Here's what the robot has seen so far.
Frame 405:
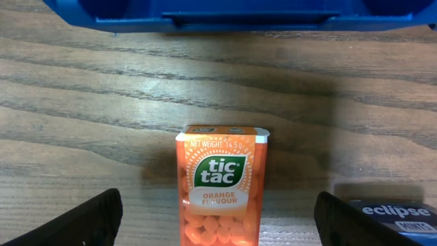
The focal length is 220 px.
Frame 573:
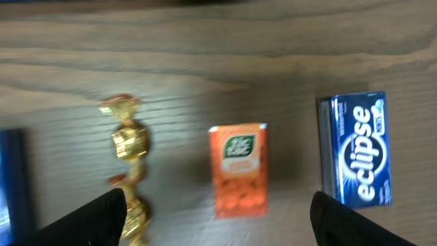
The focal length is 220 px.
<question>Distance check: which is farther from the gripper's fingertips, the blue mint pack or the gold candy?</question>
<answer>blue mint pack</answer>
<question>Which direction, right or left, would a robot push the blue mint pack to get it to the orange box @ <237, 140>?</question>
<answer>left</answer>
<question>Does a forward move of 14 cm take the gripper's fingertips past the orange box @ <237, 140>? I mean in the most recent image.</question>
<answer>yes</answer>
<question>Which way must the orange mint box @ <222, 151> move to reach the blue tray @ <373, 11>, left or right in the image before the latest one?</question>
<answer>right</answer>
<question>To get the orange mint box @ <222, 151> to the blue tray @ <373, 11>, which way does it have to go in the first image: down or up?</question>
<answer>up</answer>
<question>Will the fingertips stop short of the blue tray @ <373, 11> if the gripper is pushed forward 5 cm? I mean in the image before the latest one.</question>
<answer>no</answer>
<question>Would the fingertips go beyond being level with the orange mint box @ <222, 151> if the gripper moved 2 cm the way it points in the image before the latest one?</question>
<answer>yes</answer>
